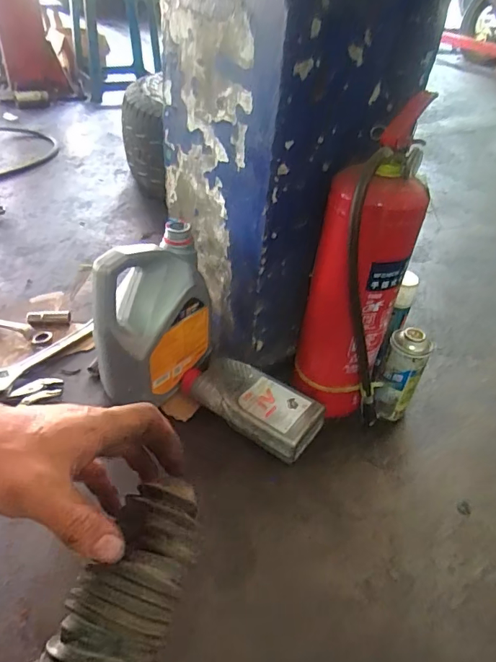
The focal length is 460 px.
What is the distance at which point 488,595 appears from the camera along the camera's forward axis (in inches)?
23.19

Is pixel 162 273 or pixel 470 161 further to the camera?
pixel 470 161

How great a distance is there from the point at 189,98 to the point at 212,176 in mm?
121

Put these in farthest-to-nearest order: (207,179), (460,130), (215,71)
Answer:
1. (460,130)
2. (207,179)
3. (215,71)

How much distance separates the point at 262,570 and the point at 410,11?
2.338ft

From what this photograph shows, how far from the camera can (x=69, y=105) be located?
2.003 m

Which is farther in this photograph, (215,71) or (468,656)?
(215,71)

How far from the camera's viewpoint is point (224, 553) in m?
0.595

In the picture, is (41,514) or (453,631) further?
(453,631)

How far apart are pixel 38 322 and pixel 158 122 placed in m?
0.639

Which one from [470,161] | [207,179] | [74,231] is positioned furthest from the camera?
[470,161]

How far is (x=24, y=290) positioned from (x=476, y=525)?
3.223ft

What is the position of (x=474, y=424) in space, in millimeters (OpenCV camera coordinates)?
(401, 165, 814)

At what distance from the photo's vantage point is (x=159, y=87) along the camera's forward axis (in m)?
1.265

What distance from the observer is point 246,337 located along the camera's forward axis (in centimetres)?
80.5

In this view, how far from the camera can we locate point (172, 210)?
0.852m

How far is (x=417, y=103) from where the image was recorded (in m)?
0.558

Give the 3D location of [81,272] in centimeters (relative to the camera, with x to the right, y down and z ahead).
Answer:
(-38.9, -13.7, 107.3)

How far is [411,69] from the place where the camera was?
593mm

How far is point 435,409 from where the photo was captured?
2.740 ft

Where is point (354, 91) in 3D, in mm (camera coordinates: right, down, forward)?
(133, -299, 574)

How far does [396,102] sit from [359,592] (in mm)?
638

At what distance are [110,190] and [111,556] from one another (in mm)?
1350
